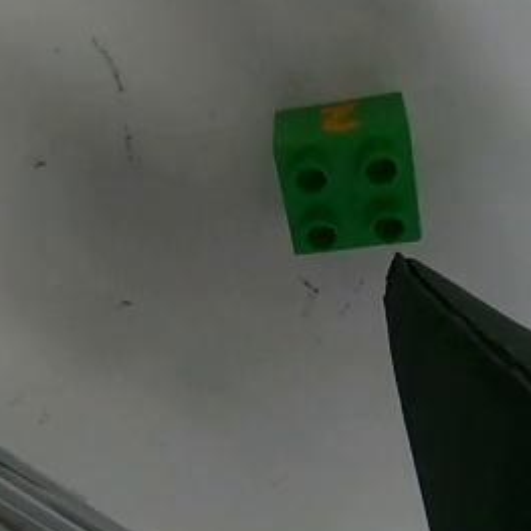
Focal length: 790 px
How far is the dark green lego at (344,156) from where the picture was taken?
It's roughly 18.1 cm from the lens.

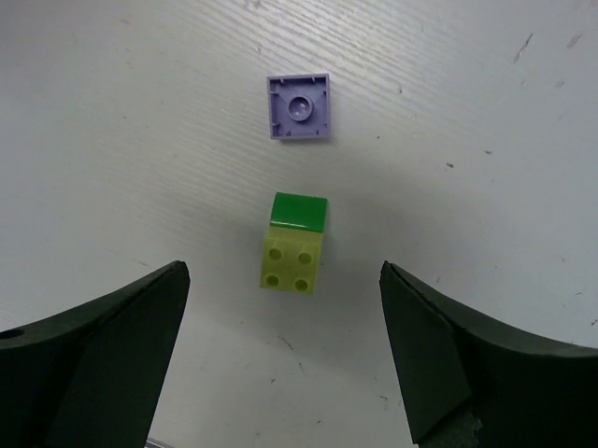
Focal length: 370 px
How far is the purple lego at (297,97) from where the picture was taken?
It's roughly 19.0 cm from the lens.

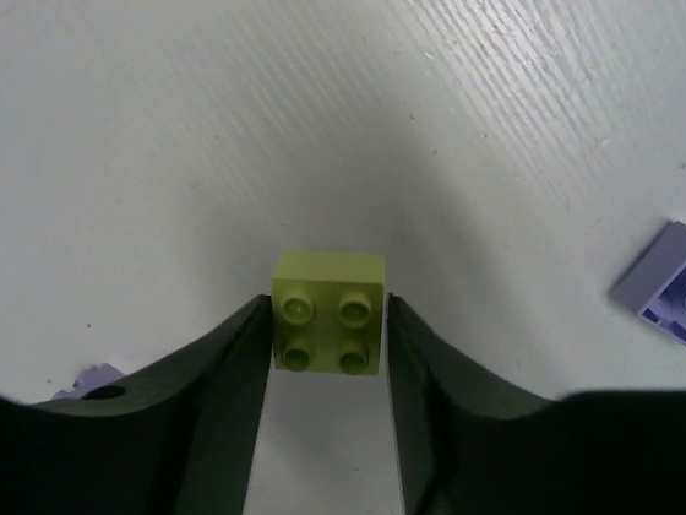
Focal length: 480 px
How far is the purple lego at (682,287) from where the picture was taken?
It's roughly 14.9 cm from the lens.

